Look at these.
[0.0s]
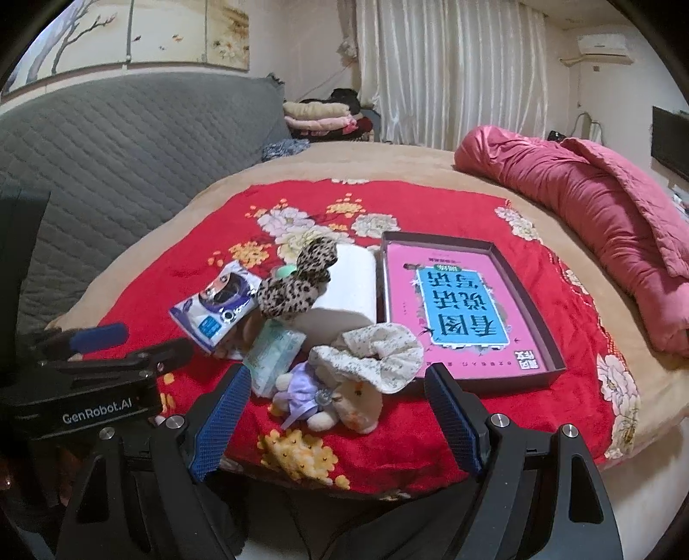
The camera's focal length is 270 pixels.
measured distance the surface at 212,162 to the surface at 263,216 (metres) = 0.61
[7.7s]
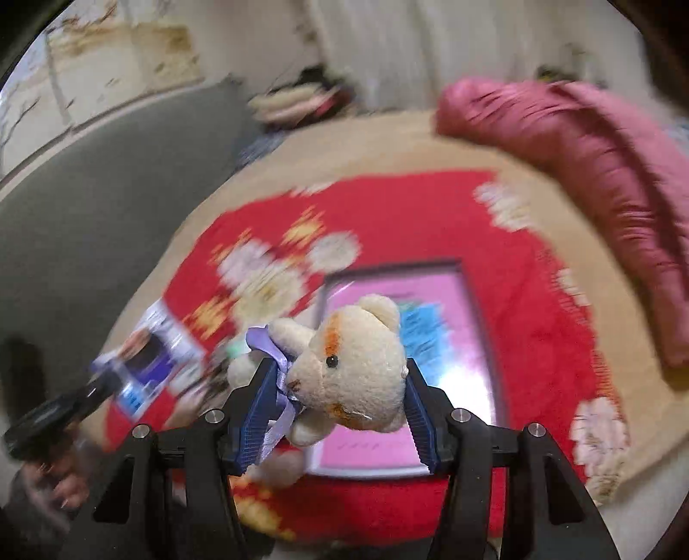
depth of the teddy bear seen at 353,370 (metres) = 0.10
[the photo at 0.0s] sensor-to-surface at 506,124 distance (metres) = 2.08
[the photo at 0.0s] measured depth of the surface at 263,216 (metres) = 0.63
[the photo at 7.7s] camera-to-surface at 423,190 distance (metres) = 0.61
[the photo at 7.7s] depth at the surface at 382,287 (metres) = 0.43
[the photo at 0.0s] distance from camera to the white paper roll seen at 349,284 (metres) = 0.29
